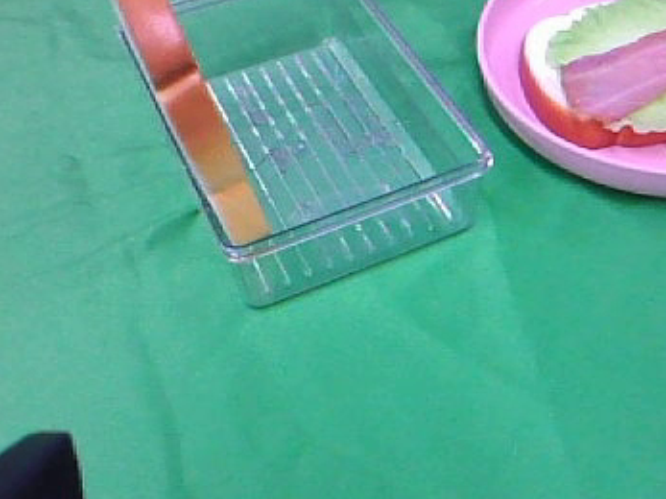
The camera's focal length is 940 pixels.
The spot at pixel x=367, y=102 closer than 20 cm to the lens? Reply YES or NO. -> NO
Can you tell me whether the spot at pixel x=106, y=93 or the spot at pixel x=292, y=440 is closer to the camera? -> the spot at pixel x=292, y=440
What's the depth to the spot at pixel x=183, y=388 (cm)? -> 42.3 cm
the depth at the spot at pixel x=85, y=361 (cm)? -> 43.8 cm
